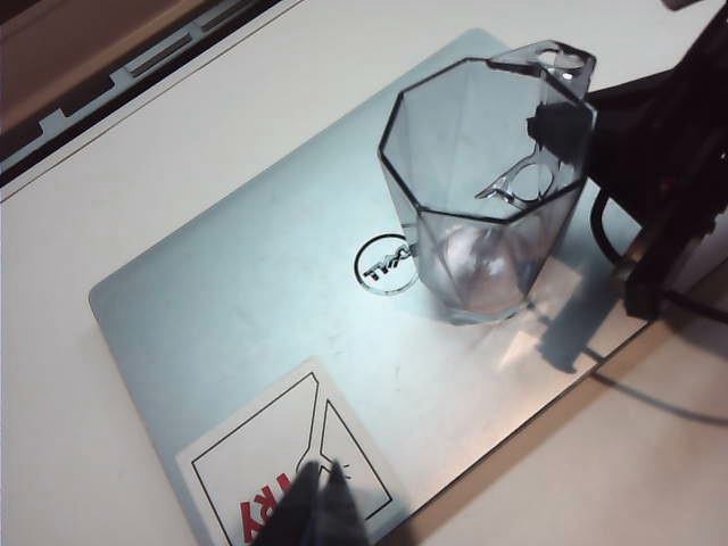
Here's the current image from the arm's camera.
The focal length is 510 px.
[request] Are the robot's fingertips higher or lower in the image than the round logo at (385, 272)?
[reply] In the image, the robot's fingertips appear lower than the round logo at (385, 272).
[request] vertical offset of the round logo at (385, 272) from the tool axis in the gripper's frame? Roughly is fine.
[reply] It's 0.06 metres down in the gripper's frame.
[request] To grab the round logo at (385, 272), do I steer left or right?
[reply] Right.
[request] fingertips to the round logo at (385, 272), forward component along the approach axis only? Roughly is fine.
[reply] 0.20 metres more.
